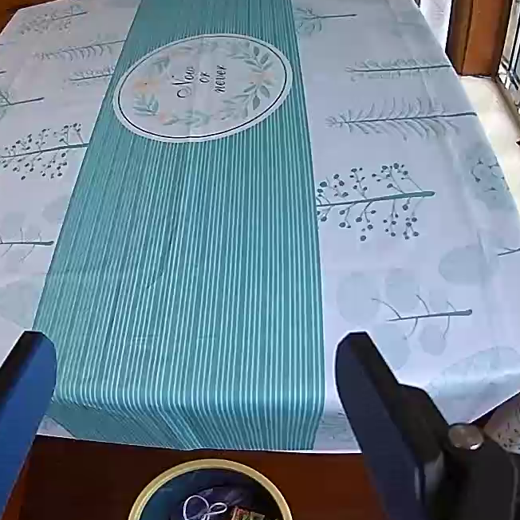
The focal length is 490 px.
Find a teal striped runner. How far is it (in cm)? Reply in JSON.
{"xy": [181, 293], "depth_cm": 37.8}
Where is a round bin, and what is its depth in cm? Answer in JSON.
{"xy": [151, 513], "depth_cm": 65.1}
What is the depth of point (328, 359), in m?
0.320
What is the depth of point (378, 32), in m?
0.561
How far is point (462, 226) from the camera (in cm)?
36.5
